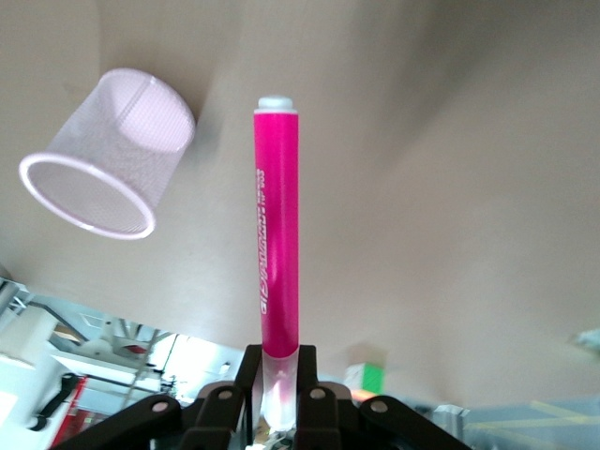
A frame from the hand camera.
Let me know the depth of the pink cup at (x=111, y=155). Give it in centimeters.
23.3 cm

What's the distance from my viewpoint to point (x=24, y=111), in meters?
0.320 m

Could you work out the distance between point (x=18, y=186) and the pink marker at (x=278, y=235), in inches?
18.5 in

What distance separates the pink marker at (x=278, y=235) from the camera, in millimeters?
113 mm

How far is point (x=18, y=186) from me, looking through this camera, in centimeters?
43.5 cm

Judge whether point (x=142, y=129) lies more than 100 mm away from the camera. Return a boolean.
true

